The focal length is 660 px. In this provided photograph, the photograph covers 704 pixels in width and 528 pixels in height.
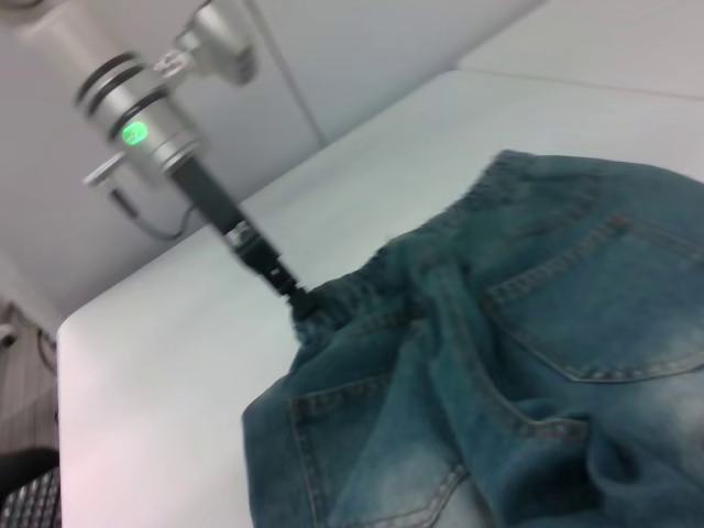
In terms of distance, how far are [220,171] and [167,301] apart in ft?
0.655

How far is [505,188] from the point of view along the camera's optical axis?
21.55 inches

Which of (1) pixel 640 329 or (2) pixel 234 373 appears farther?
(2) pixel 234 373

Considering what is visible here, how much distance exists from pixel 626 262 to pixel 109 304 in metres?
0.593

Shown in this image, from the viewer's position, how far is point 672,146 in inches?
19.98

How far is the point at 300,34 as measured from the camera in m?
0.797

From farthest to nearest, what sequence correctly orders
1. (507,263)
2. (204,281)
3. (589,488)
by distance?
1. (204,281)
2. (507,263)
3. (589,488)

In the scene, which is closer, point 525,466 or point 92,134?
point 525,466

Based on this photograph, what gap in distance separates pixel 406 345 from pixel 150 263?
49.6 centimetres

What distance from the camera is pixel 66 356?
72.5cm

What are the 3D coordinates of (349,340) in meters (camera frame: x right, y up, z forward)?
(-0.007, -0.053, 0.470)

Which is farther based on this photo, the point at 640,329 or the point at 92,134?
the point at 92,134

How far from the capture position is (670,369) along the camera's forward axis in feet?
1.118

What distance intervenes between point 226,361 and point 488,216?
9.76 inches

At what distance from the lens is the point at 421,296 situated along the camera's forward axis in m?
0.459

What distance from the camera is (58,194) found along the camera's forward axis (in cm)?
76.5

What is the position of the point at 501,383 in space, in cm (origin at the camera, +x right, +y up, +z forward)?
(8.2, -6.8, 38.8)

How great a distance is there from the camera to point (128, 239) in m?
0.828

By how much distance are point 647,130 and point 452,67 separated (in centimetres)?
40.9

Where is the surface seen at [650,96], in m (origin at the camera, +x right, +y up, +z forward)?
(0.255, 0.148, 0.588)

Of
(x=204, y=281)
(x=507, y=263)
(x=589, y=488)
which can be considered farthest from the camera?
(x=204, y=281)

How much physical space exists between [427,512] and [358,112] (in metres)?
0.633

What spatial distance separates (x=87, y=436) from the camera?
0.569m
